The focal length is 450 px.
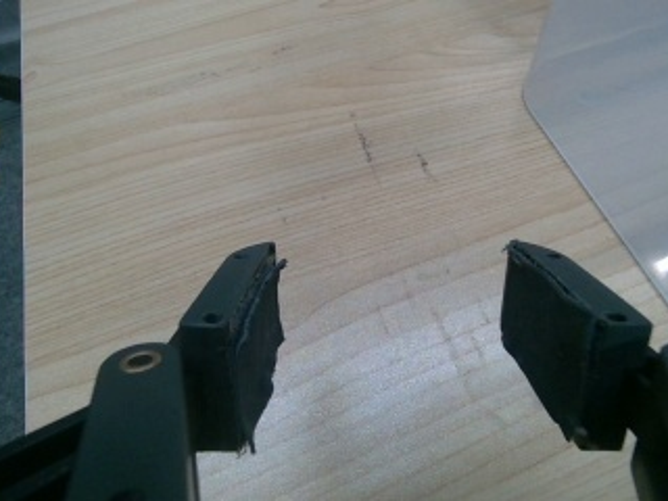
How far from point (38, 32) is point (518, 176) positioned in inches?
10.51

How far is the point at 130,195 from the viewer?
0.199m

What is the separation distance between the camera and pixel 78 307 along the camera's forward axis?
0.178 metres

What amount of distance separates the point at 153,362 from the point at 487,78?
20.1 cm

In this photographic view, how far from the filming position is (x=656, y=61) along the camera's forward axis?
5.13 inches

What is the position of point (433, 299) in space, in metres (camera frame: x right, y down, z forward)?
(0.036, 0.018, 0.166)

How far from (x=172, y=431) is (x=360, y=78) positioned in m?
0.198

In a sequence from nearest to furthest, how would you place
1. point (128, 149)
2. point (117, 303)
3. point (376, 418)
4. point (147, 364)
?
point (147, 364) → point (376, 418) → point (117, 303) → point (128, 149)

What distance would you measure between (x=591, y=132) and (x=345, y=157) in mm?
97

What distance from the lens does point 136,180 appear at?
203 millimetres

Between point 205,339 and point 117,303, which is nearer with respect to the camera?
point 205,339

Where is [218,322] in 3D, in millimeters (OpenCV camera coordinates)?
(-18, 11, 72)

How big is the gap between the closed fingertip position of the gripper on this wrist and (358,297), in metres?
0.057

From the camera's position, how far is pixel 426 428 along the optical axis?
0.146 metres

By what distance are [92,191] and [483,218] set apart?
0.552ft

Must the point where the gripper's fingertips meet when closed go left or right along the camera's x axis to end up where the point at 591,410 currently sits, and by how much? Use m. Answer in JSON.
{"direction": "right", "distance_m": 0.030}

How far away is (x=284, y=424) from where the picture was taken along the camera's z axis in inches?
5.96

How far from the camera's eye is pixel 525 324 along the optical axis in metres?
0.093

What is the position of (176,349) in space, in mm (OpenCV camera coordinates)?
(-24, 15, 71)

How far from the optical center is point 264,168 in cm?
20.0

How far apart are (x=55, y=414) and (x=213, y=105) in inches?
5.75

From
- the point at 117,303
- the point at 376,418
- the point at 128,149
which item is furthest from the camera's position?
the point at 128,149

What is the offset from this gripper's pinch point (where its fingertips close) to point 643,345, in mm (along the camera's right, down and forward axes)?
(36, 8, -44)

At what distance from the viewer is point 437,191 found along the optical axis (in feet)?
0.613

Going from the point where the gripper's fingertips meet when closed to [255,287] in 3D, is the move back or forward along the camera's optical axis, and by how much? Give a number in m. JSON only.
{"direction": "back", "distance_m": 0.027}

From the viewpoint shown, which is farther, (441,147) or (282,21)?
(282,21)

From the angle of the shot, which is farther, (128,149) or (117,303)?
(128,149)
